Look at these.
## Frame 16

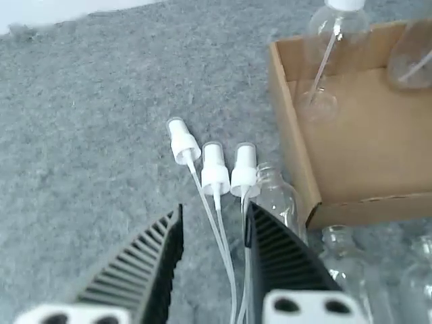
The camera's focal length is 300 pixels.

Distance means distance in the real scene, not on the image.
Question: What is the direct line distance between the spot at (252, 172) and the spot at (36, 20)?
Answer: 40 centimeters

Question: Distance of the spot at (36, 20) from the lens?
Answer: 43 centimeters

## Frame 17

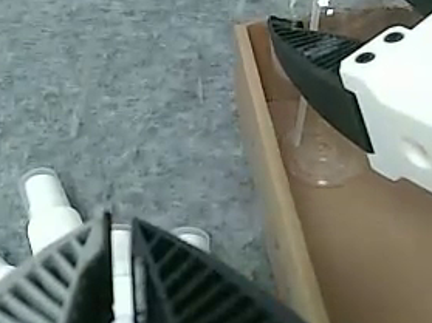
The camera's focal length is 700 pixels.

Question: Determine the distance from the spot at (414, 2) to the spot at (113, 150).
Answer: 16 centimeters

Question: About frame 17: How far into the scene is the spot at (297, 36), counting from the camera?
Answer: 24 centimeters

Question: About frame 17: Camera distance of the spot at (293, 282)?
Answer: 25 centimeters

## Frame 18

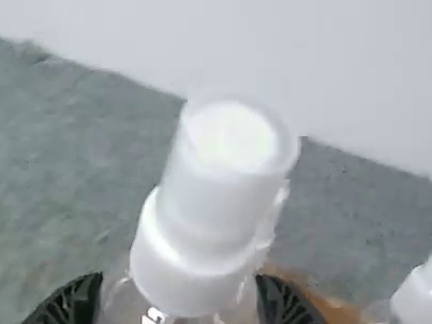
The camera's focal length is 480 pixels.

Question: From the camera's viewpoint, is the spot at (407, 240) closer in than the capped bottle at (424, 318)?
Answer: No

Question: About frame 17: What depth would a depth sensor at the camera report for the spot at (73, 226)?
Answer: 29 centimeters

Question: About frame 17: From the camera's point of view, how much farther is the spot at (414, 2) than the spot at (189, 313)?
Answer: 14 centimeters

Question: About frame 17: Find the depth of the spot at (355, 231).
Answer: 31 centimeters

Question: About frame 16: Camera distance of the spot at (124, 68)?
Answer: 37 centimeters

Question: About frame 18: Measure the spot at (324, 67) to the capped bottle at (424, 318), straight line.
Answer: 29 centimeters

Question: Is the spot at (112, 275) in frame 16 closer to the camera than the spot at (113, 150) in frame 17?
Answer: Yes

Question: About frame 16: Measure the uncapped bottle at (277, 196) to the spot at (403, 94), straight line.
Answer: 17 centimeters

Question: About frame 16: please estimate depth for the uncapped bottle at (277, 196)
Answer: 25 centimeters

